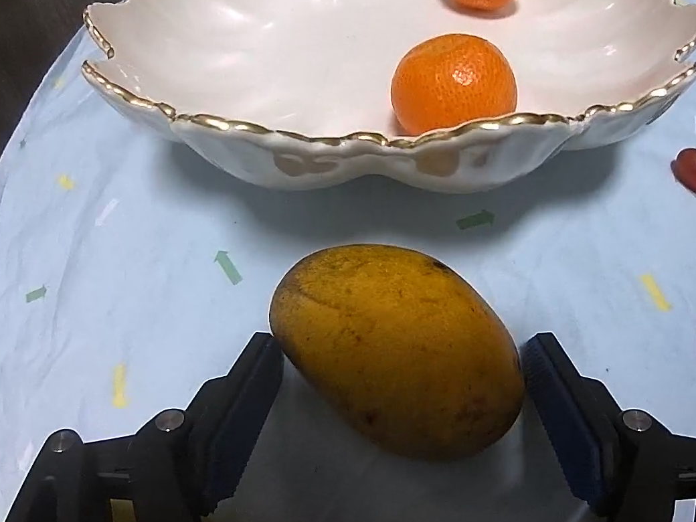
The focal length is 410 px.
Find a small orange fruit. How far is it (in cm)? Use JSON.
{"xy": [450, 80], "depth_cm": 12.6}
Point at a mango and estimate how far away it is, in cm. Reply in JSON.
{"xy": [409, 355], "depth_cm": 8.8}
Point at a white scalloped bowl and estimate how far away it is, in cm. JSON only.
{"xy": [257, 47], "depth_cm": 19.4}
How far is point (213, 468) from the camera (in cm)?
6.4
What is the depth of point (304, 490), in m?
0.098
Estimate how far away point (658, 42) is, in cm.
13.4
